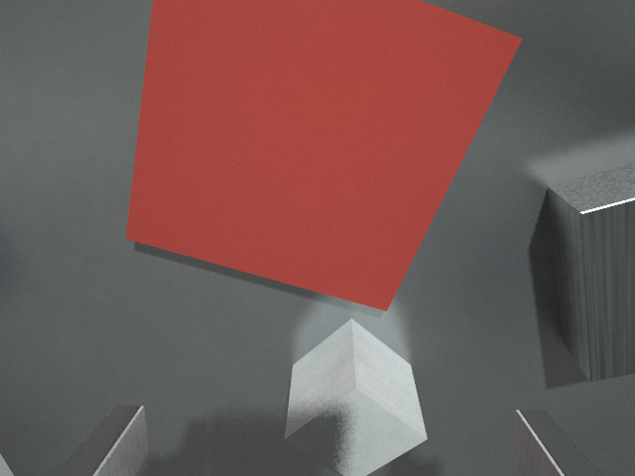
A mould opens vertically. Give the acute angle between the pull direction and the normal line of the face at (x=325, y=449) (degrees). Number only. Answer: 0
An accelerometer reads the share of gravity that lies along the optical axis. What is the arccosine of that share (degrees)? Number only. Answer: 28
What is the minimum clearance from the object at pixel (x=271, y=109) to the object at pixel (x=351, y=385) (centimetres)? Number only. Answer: 1.5
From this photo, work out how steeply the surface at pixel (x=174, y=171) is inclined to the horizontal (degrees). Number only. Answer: 0
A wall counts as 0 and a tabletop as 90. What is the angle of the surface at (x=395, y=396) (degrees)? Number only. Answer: 0
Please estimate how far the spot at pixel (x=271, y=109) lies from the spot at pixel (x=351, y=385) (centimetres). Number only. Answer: 10.2
